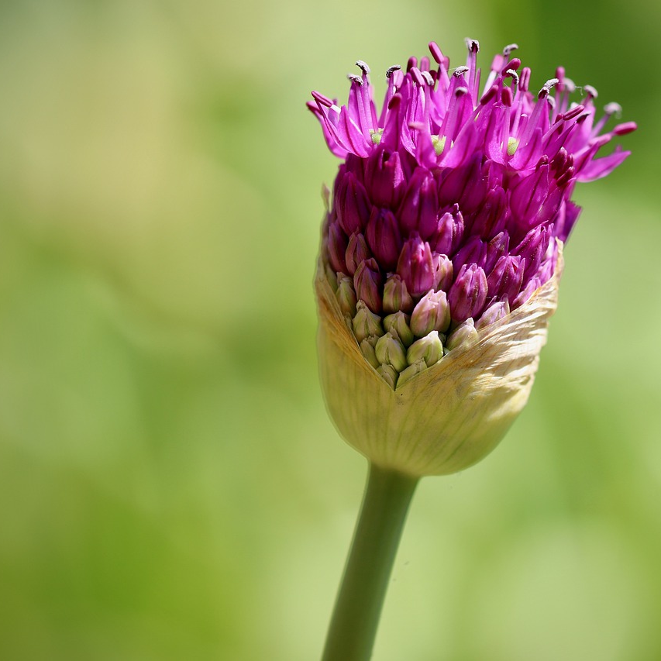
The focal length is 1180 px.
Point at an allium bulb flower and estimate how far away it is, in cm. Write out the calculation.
Location: (448, 248)
Edges: (394, 469), (504, 49)
Size in pixels = √((504 - 394)² + (469 - 49)²) = 434 px
Physical size ≈ 5.3 cm
Depth = focal length × physical size / size in pixels = 1180 × 5.3 / 434 = 14.4 cm
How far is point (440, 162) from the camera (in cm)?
14.1
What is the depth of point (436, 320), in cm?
14.1
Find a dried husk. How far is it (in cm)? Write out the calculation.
Location: (438, 393)
Edges: (328, 409), (537, 367)
Size in pixels = √((537 - 328)² + (409 - 367)²) = 213 px
Physical size ≈ 2.7 cm
Depth = focal length × physical size / size in pixels = 1180 × 2.7 / 213 = 15.0 cm
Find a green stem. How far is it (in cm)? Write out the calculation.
Location: (369, 566)
Edges: (343, 659), (393, 470)
Size in pixels = √((393 - 343)² + (659 - 470)²) = 196 px
Physical size ≈ 2.5 cm
Depth = focal length × physical size / size in pixels = 1180 × 2.5 / 196 = 15.1 cm
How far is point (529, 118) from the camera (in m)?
0.147
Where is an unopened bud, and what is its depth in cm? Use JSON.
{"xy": [416, 265], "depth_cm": 13.8}
